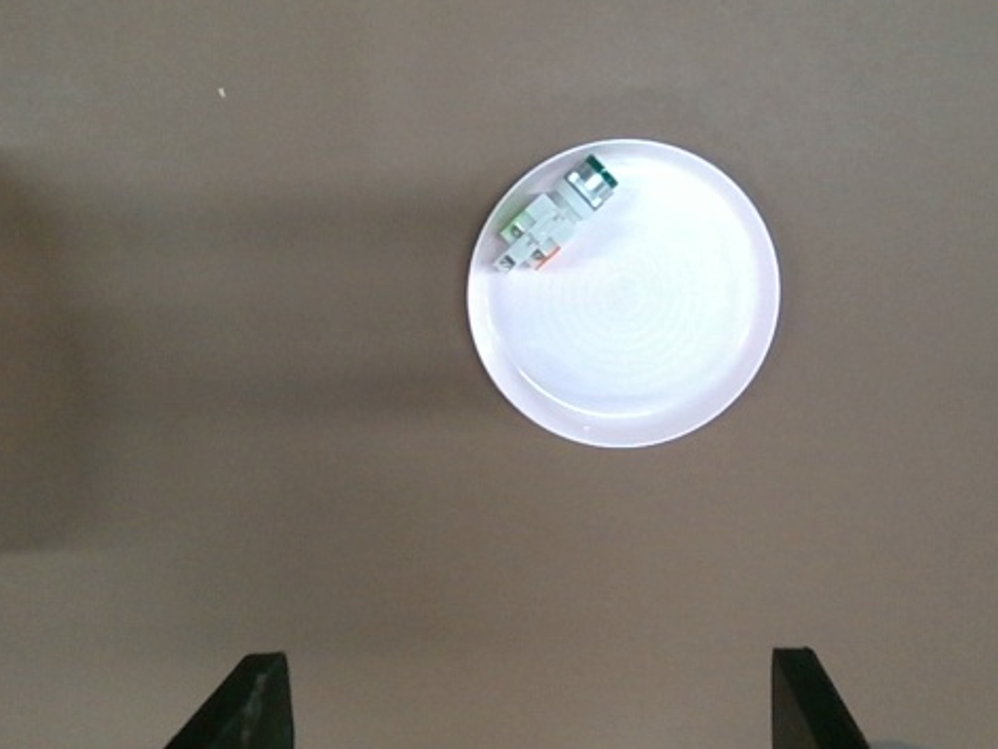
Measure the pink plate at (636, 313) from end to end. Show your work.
Physical size: about 18.5 cm
Endpoints: (467, 294), (779, 294)
Size in the image = 779 - 467 = 312 px
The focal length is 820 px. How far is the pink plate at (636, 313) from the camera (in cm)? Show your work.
Distance from the camera = focal length * physical size / size in the image = 820 * 18.5 / 312 = 48.6 cm
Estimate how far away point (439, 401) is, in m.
0.51
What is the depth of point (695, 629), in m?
0.56
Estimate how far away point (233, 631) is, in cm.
55.1
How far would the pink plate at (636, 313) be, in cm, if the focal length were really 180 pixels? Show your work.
Distance from the camera = focal length * physical size / size in the image = 180 * 18.5 / 312 = 10.7 cm
